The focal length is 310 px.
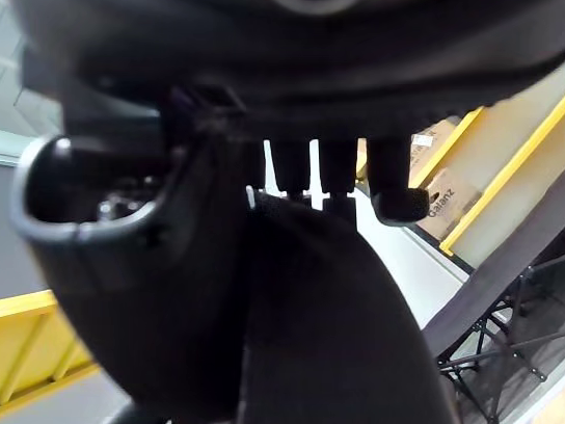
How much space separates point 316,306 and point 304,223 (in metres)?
0.02

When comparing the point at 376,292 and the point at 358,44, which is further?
the point at 376,292

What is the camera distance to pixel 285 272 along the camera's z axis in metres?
0.07

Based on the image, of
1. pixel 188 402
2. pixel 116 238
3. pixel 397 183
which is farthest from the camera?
pixel 397 183

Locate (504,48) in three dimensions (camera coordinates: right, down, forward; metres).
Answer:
(0.035, -0.026, 0.048)

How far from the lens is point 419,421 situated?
5.5 cm

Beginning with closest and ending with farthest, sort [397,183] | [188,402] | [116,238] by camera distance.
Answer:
[116,238]
[188,402]
[397,183]

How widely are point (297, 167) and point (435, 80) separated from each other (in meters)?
0.07

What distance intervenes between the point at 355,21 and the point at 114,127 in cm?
4.1

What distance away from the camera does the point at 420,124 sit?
0.206 feet

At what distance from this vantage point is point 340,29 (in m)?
0.05

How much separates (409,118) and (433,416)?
5.3 cm

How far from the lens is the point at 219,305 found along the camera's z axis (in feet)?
0.20

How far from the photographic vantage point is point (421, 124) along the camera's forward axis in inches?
2.48

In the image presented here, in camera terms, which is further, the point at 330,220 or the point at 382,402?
the point at 330,220

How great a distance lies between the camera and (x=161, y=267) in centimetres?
4.8

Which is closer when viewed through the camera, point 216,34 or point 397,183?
point 216,34

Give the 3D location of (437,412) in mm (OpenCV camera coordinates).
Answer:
(27, 35, 55)

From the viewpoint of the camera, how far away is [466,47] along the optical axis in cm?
4.7

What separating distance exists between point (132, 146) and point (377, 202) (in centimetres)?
9.7

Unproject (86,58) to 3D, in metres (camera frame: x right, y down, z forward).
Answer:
(-0.031, -0.025, 0.050)

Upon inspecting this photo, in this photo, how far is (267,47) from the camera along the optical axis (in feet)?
0.16
